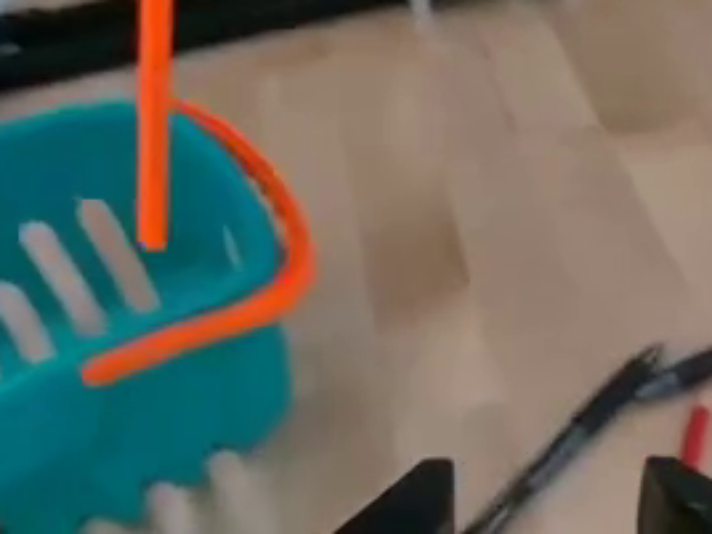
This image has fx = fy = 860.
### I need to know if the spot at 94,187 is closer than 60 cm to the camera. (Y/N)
Y.

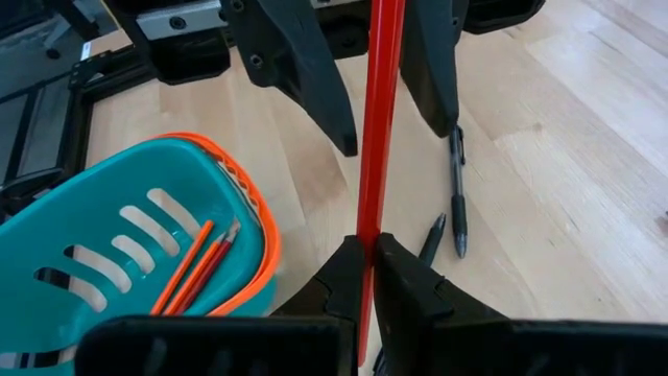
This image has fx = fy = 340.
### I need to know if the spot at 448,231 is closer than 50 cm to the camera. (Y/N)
Y.

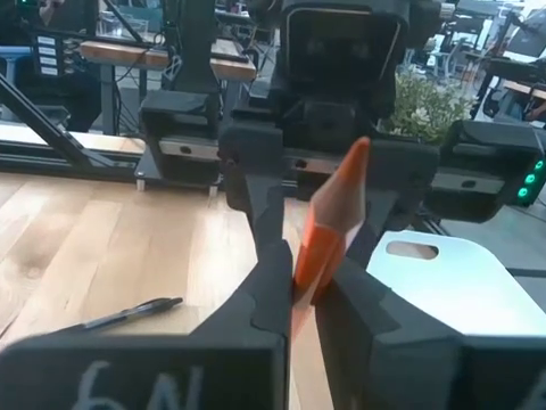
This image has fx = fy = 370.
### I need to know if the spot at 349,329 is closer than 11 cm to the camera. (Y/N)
Y.

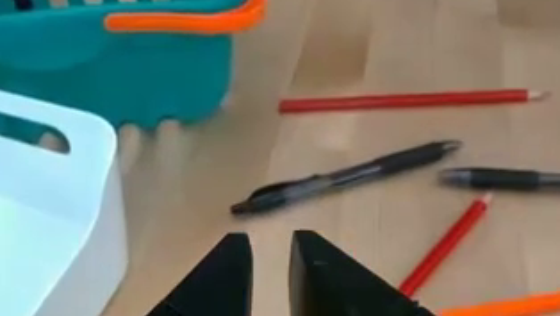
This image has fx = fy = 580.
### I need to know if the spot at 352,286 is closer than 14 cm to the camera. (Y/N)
Y.

